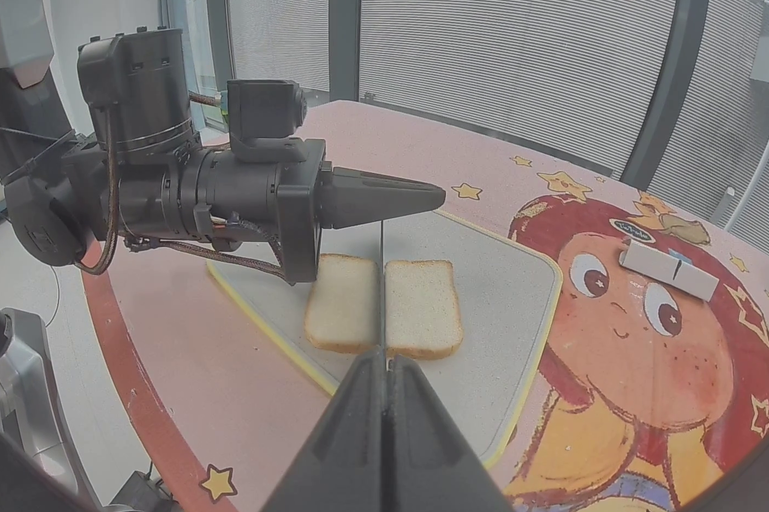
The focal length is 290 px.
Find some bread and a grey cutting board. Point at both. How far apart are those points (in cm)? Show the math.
Bread: at (424, 322), depth: about 17.3 cm
Grey cutting board: at (507, 287), depth: about 21.1 cm
Offset in the image plane: about 7.3 cm
Depth offset = 21.1 - 17.3 = 3.8 cm
Distance = sqrt(offset in the image plane^2 + depth offset^2) = sqrt(7.3^2 + 3.8^2) = 8.2 cm
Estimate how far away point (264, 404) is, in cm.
13.2
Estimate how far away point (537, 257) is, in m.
0.241
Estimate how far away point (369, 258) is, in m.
0.232
